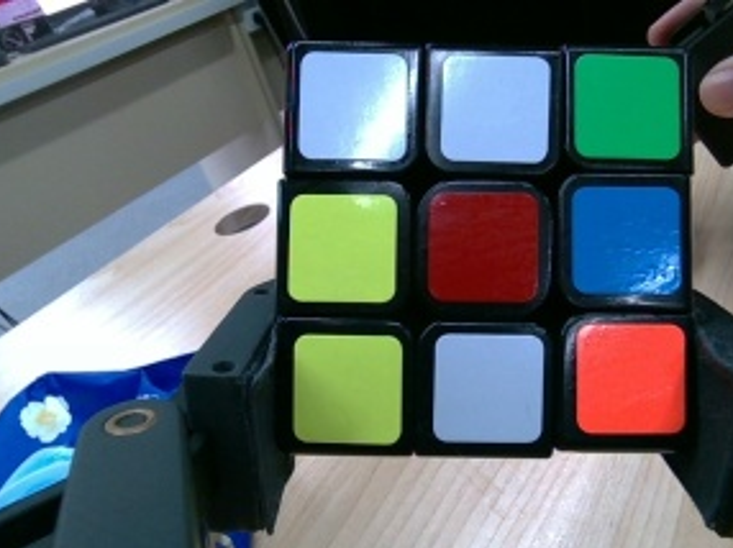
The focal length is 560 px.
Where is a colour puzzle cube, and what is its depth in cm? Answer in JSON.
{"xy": [483, 329], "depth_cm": 8.0}
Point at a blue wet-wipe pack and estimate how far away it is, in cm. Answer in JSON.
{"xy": [24, 454], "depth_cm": 24.4}
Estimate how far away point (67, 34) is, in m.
1.589
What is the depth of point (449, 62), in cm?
8.0
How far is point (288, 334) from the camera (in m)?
0.082
